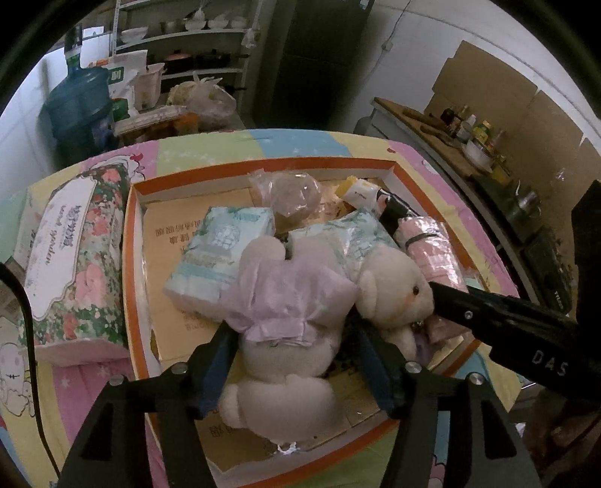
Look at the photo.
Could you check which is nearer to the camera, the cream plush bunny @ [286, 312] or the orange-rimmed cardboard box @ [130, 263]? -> cream plush bunny
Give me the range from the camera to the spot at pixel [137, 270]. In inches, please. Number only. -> 5.2
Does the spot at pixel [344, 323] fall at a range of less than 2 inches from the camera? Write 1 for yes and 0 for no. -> 0
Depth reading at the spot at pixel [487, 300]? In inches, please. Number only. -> 3.8
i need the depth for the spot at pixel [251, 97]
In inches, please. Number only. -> 62.6
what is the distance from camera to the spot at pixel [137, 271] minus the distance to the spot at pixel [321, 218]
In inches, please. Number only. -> -3.1
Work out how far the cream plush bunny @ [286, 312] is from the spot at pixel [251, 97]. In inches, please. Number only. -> 83.1
